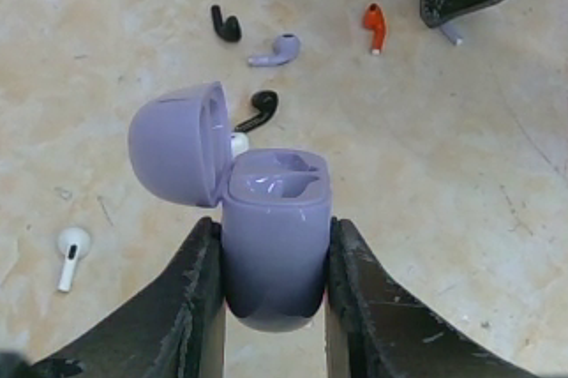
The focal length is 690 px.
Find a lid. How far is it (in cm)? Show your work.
Pixel: (180, 143)
Edge pixels: (172, 92), (197, 206)
Size in pixels = sqrt((197 - 172)^2 + (206 - 92)^2) = 117 px
Physical size: about 2.1 cm
Depth = focal length * physical size / size in pixels = 690 * 2.1 / 117 = 12.4 cm
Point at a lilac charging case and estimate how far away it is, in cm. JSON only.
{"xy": [279, 207], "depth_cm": 11.8}
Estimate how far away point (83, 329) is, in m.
0.337
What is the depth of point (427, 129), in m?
0.401
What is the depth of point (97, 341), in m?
0.085
